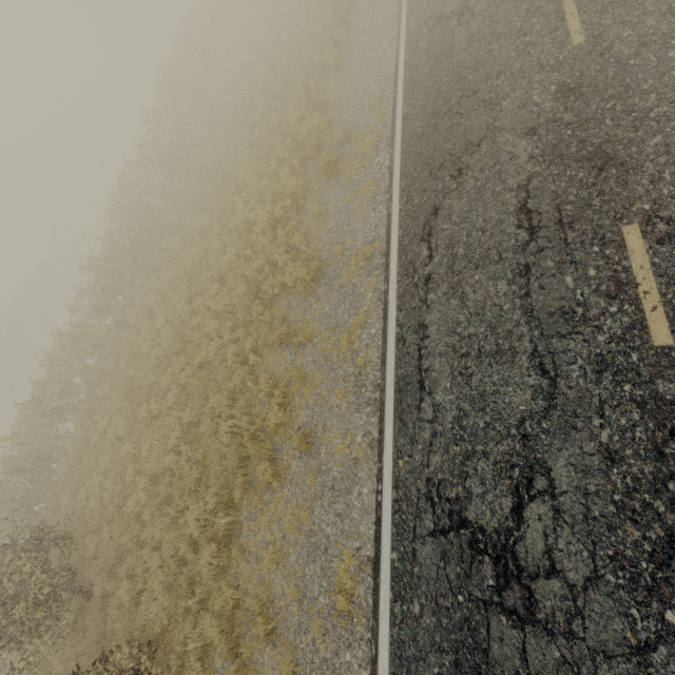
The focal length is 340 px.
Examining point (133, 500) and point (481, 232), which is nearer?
point (481, 232)

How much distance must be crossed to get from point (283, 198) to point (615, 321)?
8.47 meters

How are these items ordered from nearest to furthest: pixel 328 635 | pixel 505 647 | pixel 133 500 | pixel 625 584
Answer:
pixel 625 584
pixel 505 647
pixel 328 635
pixel 133 500

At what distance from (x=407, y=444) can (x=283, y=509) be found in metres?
2.96

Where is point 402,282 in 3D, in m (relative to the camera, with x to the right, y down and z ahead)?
(1.28, -1.09, 6.65)

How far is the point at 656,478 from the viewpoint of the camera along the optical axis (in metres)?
3.65

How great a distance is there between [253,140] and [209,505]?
42.1 ft

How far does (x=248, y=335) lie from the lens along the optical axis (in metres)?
9.51

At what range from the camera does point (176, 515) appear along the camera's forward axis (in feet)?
25.7

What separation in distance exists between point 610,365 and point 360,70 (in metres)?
11.3

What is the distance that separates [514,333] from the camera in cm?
503

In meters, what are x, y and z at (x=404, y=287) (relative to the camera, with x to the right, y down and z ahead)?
(1.30, -0.98, 6.57)

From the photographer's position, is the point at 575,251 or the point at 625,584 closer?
the point at 625,584

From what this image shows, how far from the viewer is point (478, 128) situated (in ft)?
22.4

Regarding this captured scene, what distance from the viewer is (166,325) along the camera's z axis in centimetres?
1219

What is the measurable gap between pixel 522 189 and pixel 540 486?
470cm

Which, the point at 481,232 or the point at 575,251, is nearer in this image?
the point at 575,251

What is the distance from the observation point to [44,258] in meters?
32.2

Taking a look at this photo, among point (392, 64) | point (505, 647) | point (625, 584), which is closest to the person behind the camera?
point (625, 584)

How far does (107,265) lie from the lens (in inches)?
593

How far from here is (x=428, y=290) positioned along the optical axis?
244 inches

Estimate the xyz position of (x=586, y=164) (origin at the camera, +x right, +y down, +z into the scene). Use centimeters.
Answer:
(390, -271, 528)
